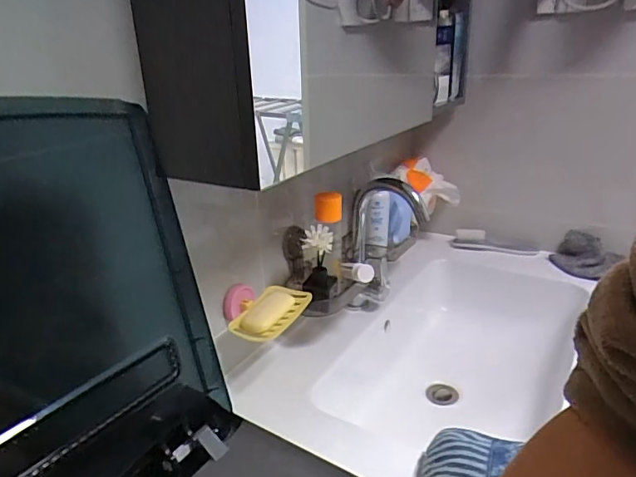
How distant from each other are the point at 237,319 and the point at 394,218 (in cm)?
40.4

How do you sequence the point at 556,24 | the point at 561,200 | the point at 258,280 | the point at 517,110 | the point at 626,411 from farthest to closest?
1. the point at 561,200
2. the point at 517,110
3. the point at 556,24
4. the point at 258,280
5. the point at 626,411

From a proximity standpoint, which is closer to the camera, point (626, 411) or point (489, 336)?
point (626, 411)

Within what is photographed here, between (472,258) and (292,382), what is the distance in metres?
0.547

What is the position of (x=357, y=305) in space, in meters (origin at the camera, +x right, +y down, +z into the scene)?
(0.074, 0.125, 0.929)

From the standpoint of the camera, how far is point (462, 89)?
1125mm

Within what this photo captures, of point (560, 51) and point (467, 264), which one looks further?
point (467, 264)

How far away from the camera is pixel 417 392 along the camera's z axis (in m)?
0.931

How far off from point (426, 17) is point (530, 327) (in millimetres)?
677

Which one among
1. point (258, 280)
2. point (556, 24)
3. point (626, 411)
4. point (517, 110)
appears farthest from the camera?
point (517, 110)

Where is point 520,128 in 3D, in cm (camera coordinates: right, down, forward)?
(43.2, -23.5, 106.5)

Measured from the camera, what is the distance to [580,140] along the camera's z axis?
1.032 metres

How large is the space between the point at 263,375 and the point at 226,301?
0.551ft

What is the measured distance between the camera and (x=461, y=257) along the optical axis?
1.152 metres

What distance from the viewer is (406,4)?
0.999 metres

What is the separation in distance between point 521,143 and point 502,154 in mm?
46

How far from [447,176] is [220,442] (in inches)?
32.96

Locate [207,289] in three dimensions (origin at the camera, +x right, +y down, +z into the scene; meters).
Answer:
(-0.170, 0.079, 0.765)

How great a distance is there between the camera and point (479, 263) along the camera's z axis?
113.5 cm

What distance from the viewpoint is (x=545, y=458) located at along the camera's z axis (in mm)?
288

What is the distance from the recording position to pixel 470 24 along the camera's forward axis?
1022 millimetres

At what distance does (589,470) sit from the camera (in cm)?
27.4
